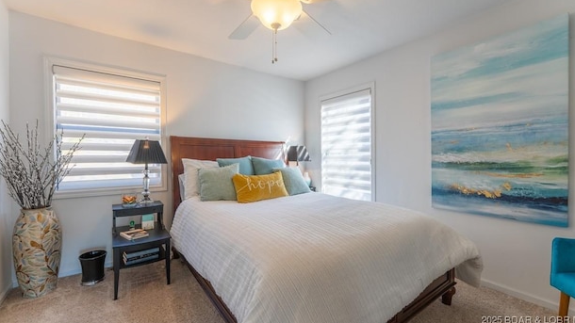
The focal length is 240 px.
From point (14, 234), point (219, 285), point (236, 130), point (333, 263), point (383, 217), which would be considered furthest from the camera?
point (236, 130)

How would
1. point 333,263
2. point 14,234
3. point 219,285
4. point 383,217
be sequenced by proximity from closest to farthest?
point 333,263, point 219,285, point 383,217, point 14,234

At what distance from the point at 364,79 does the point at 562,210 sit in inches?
95.0

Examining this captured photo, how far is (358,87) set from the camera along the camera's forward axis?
11.2 ft

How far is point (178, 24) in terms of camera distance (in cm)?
247

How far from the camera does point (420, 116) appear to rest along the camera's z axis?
272 cm

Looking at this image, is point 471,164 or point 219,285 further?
point 471,164

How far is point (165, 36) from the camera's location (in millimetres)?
2719

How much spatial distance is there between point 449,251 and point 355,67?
267 cm

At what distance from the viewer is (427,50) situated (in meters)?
2.65

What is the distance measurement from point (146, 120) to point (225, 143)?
3.26ft

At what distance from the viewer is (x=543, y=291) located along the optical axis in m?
1.93

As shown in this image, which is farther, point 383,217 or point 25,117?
point 25,117

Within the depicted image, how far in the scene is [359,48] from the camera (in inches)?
117

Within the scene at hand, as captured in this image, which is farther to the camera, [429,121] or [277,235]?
[429,121]

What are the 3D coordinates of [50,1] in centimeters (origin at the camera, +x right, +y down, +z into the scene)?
(-209, -142, 216)

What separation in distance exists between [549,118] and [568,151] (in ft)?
0.94

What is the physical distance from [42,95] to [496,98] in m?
4.33

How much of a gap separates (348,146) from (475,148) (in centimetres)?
165

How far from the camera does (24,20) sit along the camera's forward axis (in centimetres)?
234

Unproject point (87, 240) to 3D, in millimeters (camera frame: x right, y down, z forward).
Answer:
(-2133, 843, 2613)

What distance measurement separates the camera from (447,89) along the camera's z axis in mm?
2447

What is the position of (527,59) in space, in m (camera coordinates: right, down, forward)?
(2.01, -0.85, 1.95)
